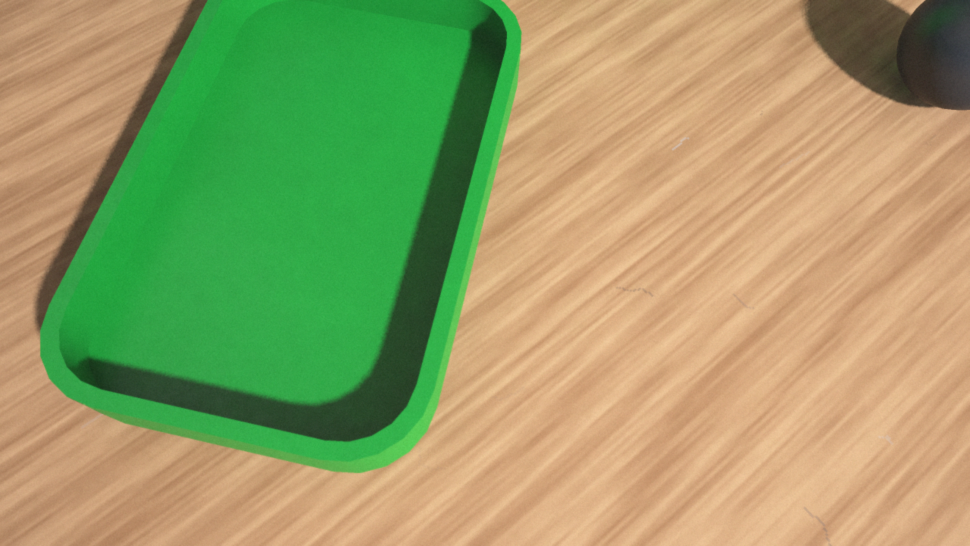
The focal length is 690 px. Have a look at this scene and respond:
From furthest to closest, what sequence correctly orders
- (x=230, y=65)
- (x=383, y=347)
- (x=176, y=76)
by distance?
(x=230, y=65) > (x=176, y=76) > (x=383, y=347)

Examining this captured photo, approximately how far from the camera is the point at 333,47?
0.252 meters

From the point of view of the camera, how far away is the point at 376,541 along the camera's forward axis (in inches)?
7.30

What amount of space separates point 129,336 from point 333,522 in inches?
3.25

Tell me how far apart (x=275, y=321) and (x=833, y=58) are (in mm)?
221

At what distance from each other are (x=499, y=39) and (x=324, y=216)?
90 millimetres

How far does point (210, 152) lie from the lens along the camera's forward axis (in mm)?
232

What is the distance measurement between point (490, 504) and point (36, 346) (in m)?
0.142

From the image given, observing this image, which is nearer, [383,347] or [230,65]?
[383,347]

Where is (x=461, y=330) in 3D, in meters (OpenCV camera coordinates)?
(-0.007, 0.017, 0.211)

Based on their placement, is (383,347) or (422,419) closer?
(422,419)

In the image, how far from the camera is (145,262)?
0.215 metres

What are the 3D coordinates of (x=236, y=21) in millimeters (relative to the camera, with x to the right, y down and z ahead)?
(-90, -91, 251)

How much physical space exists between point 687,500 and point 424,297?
0.095 meters

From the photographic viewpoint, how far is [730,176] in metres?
0.236

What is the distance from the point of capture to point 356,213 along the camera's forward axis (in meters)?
0.224

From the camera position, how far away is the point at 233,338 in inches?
8.08

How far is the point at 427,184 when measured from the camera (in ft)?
0.750

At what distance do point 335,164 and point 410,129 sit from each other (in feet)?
0.093

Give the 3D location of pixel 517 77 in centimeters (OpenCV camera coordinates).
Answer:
(1.2, -6.9, 24.5)

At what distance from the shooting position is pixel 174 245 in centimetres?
21.7

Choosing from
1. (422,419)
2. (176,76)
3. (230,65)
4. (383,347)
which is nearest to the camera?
(422,419)

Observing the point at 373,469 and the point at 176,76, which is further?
the point at 176,76
